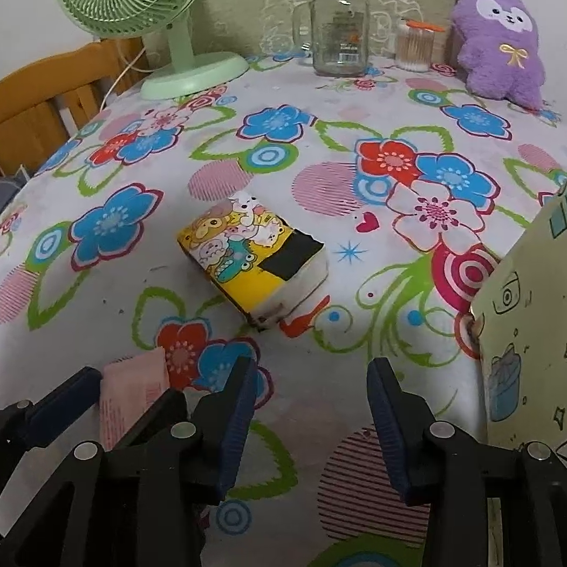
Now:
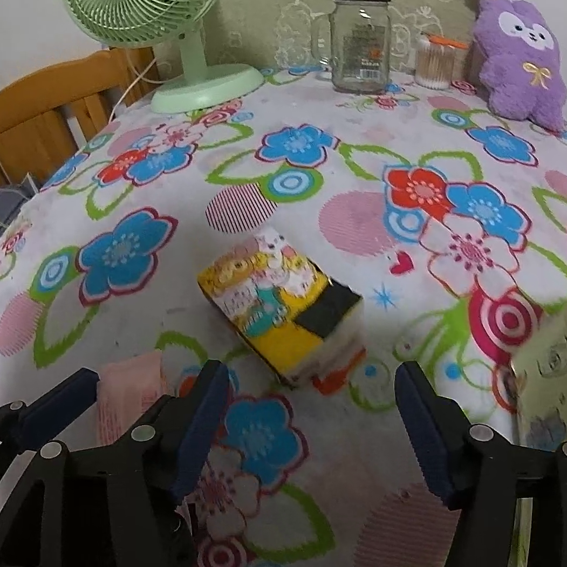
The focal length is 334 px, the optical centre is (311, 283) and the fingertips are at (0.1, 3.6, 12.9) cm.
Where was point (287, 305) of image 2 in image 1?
[255, 253]
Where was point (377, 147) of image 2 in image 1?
[352, 123]
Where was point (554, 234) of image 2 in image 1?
[523, 200]
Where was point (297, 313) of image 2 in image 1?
[263, 259]
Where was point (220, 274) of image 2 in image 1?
[197, 231]
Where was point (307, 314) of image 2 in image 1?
[272, 259]
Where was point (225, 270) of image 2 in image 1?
[202, 227]
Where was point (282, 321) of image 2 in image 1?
[250, 267]
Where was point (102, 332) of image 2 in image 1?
[91, 292]
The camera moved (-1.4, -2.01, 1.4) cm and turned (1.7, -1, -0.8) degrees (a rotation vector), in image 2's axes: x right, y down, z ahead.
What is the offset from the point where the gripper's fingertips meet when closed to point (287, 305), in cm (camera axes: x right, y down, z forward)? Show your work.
Match in image 1: (255, 253)
Lens distortion: small
Without the rotation = (255, 253) rotated by (-1.7, 1, 0.8) degrees = (261, 262)
Shift in y = 262 − 305 = -43 px
Pixels from centre = 262 − 283 = -21 px
Depth = (focal length × move down − pixels from centre × move ahead) ÷ shift = (334 × (-2.01) − (-21) × 1.4) ÷ (-43) = (-671.34 − (-29.4)) ÷ (-43) = -641.94 ÷ (-43) = 14.9 cm
Right of the camera = (x − centre x) × depth ÷ focal length = (287 − 311) × 14.9 ÷ 334 = -1.1 cm
Down from the camera = (y − centre y) × depth ÷ focal length = (305 − 283) × 14.9 ÷ 334 = 1.0 cm
From the fingertips = (right, down, depth) − fingertips = (-1.1, 1.0, 14.9) − (0.1, 3.6, 12.9) = (-1.2, -2.6, 2.0) cm
Would closing now pinch that exact spot? no
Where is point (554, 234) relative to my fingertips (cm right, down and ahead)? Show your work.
Match in image 1: (523, 200)
Lens distortion: too large to triangulate
Depth ≈ 20.5 cm
Right of the camera ≈ 18.8 cm
Down from the camera ≈ -3.7 cm
From the fingertips = (right, down, depth) − fingertips = (18.8, -3.7, 20.5) − (0.1, 3.6, 12.9) = (18.7, -7.3, 7.6) cm
Would closing now pinch that exact spot? no
